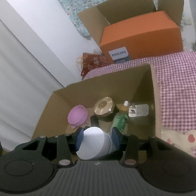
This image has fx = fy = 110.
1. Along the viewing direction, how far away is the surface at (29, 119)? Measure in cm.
96.4 centimeters.
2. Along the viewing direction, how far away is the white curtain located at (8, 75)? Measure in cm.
77.7 centimeters.
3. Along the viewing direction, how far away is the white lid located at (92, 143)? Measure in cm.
11.5 centimeters.
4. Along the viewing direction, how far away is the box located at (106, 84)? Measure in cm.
25.3 centimeters.
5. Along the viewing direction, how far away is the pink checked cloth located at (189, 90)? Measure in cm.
21.3 centimeters.
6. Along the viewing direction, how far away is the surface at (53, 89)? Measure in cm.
119.1 centimeters.
